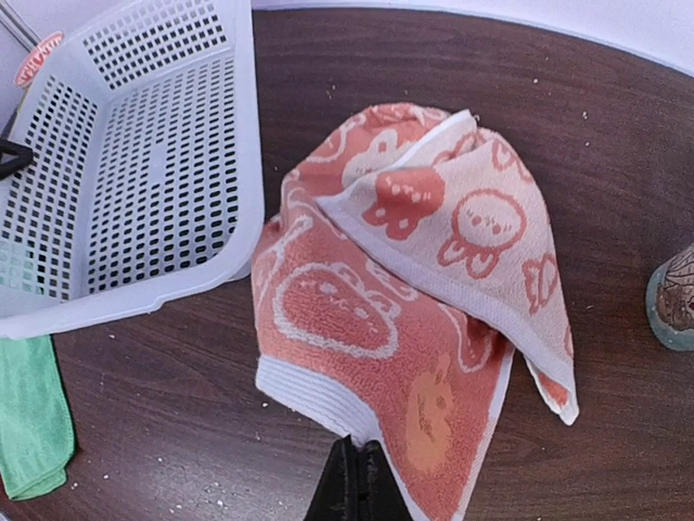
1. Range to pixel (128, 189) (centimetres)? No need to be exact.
About 31 centimetres.
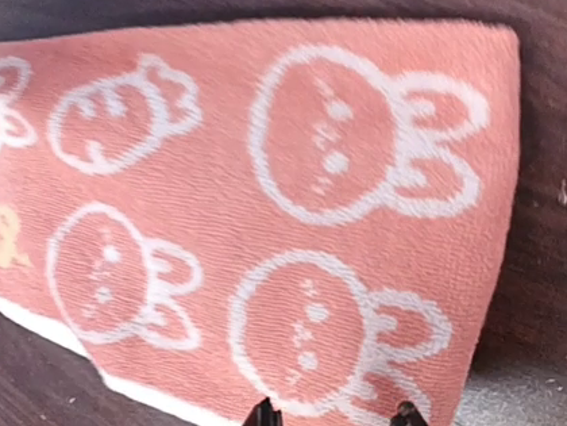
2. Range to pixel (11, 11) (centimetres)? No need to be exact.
About 20 centimetres.
